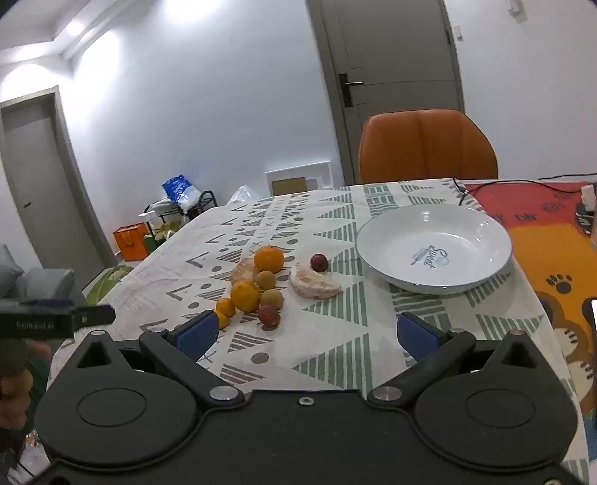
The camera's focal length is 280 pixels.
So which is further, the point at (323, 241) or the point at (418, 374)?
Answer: point at (323, 241)
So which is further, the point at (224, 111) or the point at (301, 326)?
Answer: point at (224, 111)
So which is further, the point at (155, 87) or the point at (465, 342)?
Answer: point at (155, 87)
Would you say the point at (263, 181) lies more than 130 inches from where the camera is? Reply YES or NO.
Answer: NO
